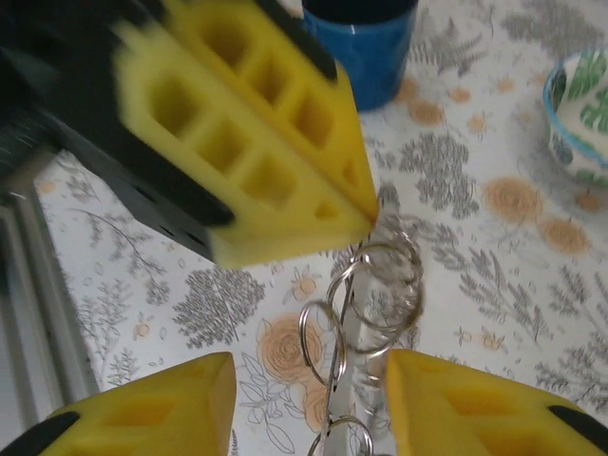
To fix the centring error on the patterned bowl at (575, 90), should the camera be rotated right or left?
Right

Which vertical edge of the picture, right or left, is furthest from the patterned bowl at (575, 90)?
Left

